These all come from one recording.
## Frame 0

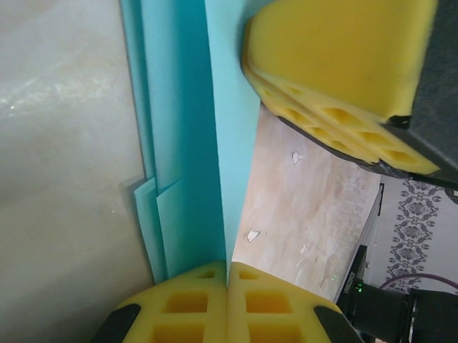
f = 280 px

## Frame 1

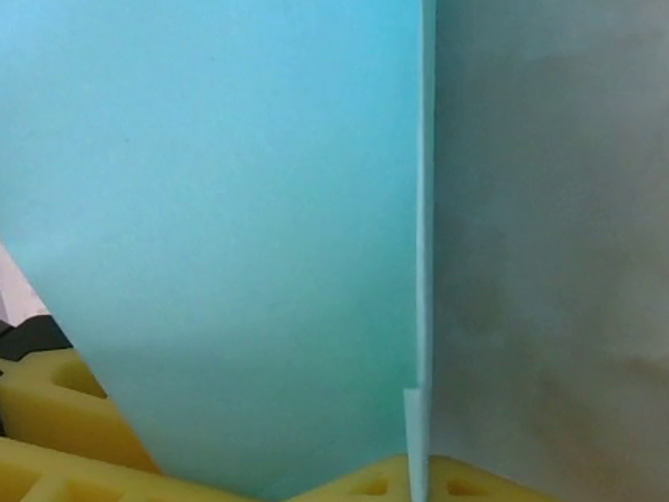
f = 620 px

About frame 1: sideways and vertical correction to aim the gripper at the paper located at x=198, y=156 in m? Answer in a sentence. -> Before approaching the paper located at x=198, y=156, the arm must first move 0.032 metres left and 0.047 metres up.
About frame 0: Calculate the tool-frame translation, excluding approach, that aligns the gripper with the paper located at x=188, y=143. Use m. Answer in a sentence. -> In its own frame, the gripper should go toward the paper located at x=188, y=143 by 0.010 metres left and 0.047 metres up.
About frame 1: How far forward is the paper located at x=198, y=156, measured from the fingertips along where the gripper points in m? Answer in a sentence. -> The along-axis distance from the fingertips to the paper located at x=198, y=156 works out to 0.017 metres.
